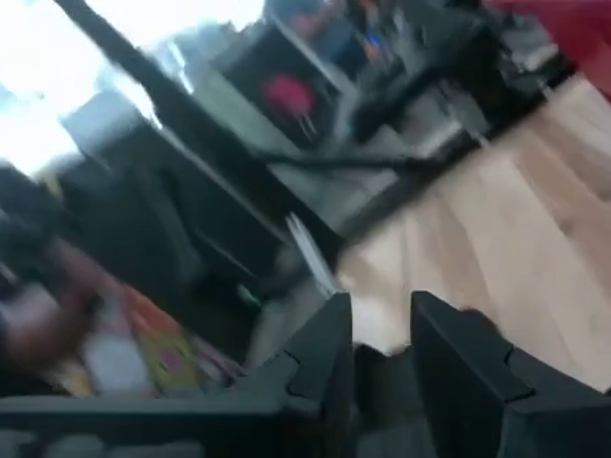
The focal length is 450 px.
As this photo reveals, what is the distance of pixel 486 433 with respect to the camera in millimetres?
63

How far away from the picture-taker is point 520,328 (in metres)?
0.366

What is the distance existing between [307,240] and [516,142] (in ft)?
1.175

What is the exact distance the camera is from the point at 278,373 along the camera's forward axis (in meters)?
0.066

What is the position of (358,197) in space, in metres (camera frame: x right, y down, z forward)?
(0.102, -0.060, 0.847)

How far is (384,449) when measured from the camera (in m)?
0.309

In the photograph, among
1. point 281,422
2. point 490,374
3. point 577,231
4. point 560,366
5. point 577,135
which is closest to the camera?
point 281,422

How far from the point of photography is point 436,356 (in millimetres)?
84

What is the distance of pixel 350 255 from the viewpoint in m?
0.751

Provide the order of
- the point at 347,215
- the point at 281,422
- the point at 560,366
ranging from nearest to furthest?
the point at 281,422
the point at 560,366
the point at 347,215

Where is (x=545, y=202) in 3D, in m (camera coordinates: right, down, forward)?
(0.255, -0.028, 0.454)

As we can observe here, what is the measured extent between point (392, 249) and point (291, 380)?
1.978 ft

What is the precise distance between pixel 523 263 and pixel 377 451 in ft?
0.752

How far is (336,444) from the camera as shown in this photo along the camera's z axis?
71 mm

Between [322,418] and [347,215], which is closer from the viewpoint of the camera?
[322,418]

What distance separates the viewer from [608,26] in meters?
0.281

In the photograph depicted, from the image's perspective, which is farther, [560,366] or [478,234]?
[478,234]

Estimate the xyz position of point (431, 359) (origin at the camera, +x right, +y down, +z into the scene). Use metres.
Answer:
(0.025, 0.026, 0.086)

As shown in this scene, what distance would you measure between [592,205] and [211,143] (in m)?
0.546

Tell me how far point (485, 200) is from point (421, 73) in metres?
0.611

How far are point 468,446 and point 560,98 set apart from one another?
0.642 metres

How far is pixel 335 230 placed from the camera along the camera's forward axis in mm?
804

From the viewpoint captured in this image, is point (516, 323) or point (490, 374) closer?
point (490, 374)
